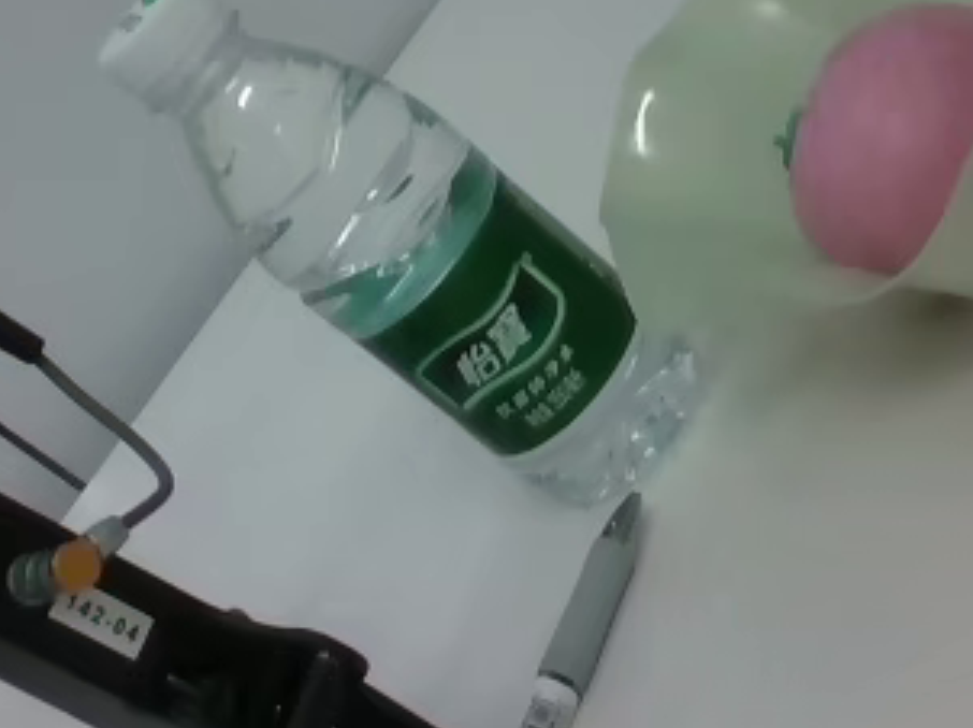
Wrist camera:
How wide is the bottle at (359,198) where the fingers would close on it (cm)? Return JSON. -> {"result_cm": 5.9}
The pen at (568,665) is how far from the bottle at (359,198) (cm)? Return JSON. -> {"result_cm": 12.4}
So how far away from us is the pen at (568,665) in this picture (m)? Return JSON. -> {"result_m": 0.468}
